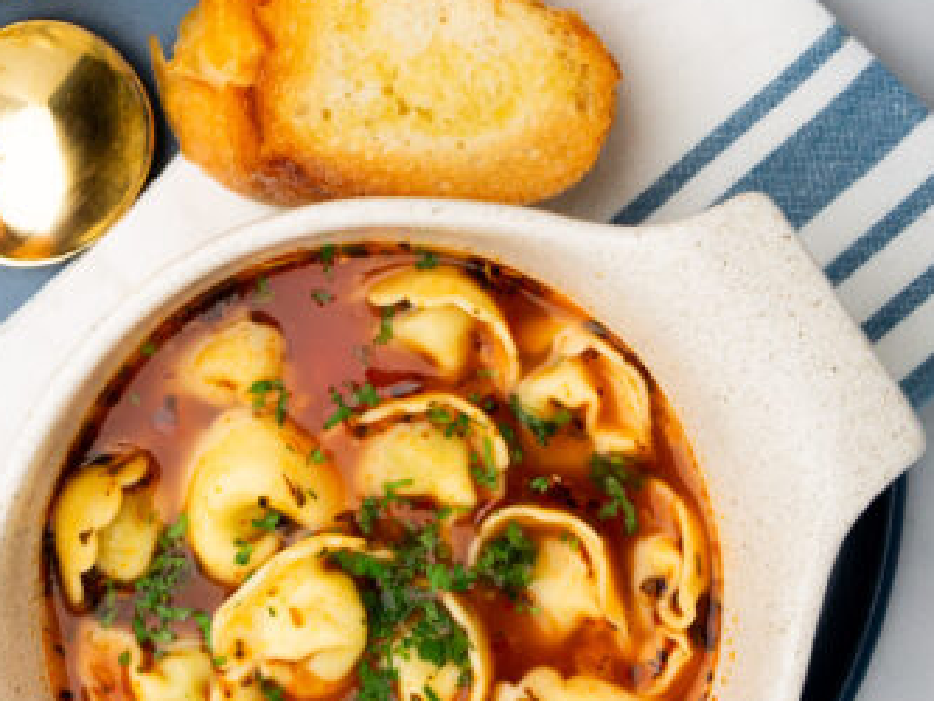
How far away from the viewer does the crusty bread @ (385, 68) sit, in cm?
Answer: 43
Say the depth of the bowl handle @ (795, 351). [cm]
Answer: 38
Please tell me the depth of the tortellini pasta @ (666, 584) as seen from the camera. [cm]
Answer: 42
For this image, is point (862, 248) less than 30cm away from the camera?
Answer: no
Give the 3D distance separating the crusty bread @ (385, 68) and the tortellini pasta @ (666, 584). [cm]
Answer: 11
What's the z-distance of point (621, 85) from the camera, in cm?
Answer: 44
